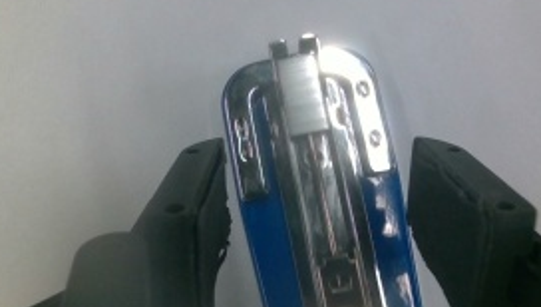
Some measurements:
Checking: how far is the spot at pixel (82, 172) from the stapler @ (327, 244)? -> about 100 mm
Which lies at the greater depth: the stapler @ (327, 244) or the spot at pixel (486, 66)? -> the spot at pixel (486, 66)
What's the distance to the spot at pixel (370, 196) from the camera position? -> about 138 mm
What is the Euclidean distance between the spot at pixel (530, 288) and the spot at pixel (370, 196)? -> about 71 mm
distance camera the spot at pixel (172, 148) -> about 166 mm
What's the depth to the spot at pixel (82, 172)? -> about 167 mm
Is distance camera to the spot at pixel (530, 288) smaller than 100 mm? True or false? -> true
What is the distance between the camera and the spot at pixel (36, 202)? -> about 167 mm
